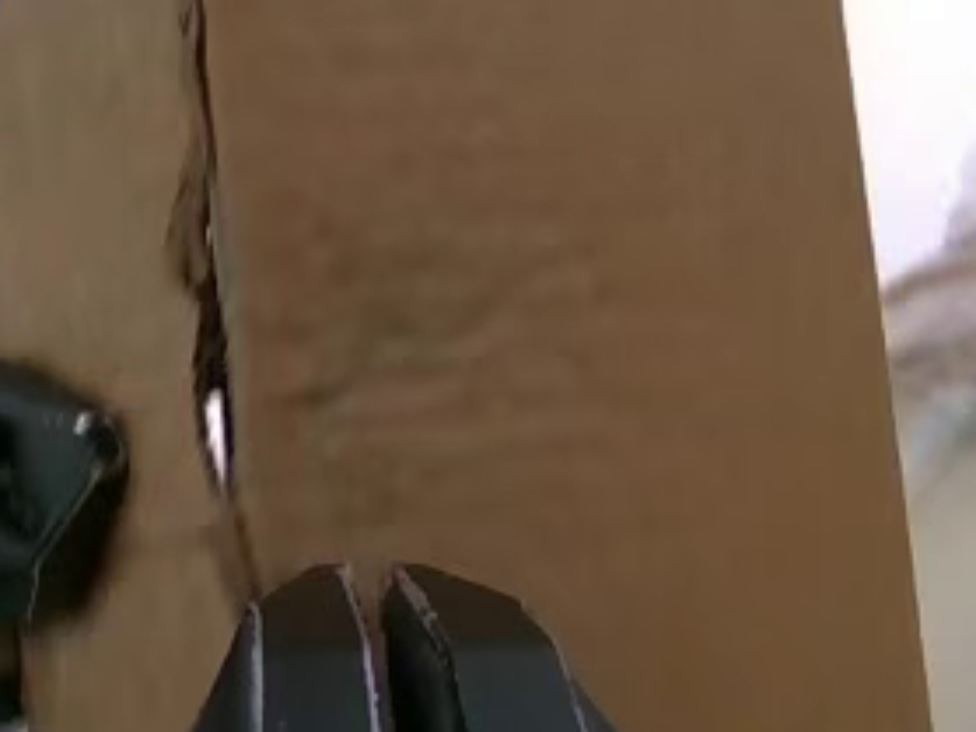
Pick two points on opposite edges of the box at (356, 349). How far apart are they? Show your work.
Physical span ≈ 7.7 cm
Endpoints: (75, 385), (873, 284)
Span in pixels = √((873 - 75)² + (385 - 284)²) = 804 px
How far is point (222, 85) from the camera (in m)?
0.103
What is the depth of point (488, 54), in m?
0.112
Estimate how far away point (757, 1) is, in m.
0.125
